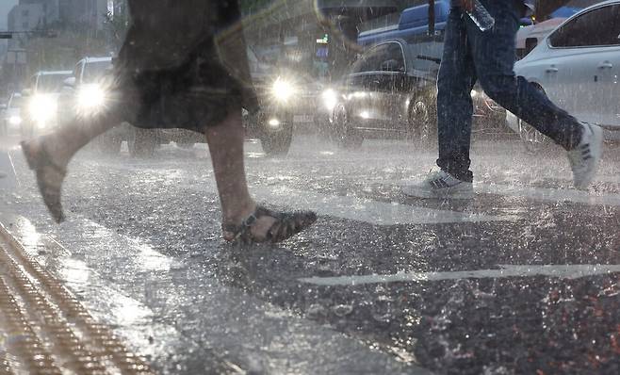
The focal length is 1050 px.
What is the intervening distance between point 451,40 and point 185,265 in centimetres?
283

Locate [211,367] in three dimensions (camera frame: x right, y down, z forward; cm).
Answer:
(-22, 40, 233)

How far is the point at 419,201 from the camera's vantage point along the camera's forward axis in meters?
6.15

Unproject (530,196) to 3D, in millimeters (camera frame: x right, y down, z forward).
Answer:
(1337, 54, 6363)

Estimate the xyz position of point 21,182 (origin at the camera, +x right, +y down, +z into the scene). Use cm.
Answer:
(-232, -4, 842)

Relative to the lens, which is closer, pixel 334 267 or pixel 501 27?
pixel 334 267

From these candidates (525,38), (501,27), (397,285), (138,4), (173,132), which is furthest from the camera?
(525,38)

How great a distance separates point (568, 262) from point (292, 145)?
39.3 ft

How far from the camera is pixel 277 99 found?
12.4 metres

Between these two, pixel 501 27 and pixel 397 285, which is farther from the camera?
pixel 501 27

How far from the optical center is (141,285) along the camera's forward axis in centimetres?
338

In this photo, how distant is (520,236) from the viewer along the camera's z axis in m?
4.52

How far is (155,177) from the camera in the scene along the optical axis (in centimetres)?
877

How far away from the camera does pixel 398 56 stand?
13.1m

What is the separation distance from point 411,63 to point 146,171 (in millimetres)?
4212

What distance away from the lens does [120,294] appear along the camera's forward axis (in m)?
3.22

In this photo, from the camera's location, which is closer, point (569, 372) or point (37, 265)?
point (569, 372)

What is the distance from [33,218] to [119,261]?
5.73 feet

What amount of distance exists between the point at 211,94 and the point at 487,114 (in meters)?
8.26

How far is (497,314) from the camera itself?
290 centimetres

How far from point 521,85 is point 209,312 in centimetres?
334

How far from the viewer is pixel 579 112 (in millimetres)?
10023

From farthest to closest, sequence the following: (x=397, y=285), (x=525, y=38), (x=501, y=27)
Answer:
(x=525, y=38) > (x=501, y=27) > (x=397, y=285)
